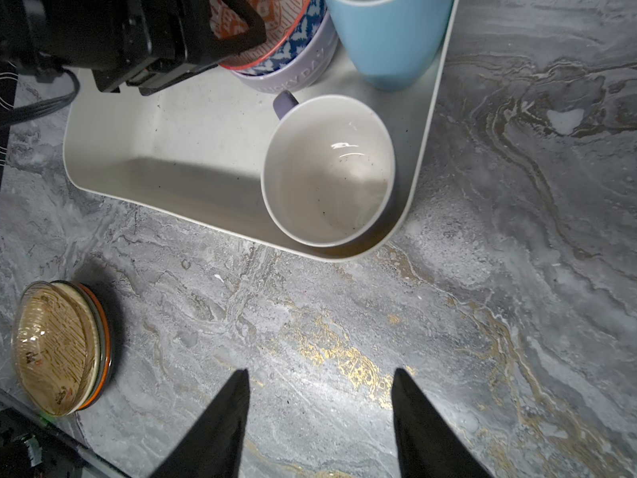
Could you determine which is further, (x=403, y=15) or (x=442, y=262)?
(x=442, y=262)

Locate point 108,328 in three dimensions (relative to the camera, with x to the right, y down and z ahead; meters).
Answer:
(-0.258, 0.102, 0.333)

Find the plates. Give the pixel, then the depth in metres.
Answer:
[58, 347], 0.353 metres

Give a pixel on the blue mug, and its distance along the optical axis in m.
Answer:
(388, 41), 0.163 m

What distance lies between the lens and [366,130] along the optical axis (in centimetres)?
17.4

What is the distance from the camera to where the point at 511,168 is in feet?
0.662

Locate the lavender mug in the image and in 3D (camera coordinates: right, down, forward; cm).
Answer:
[329, 169], at (0.9, -6.0, 24.3)

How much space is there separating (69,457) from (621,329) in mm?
598

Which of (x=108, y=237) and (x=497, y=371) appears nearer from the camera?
(x=497, y=371)

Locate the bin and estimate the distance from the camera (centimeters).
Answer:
[181, 132], 32.7 centimeters

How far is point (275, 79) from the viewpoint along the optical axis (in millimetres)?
215

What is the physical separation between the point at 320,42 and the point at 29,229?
0.557 meters

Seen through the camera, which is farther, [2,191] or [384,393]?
[2,191]

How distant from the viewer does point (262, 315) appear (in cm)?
27.4

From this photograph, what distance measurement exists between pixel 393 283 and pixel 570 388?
131mm

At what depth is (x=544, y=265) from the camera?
19.2 cm

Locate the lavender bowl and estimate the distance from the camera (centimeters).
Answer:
(294, 70), 20.9 centimeters

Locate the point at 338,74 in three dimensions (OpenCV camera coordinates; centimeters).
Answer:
(1.9, -15.1, 25.7)

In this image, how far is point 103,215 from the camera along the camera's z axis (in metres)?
0.377

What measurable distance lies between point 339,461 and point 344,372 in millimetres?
70

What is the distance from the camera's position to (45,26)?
0.138 metres

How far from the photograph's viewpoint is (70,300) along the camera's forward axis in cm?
31.6
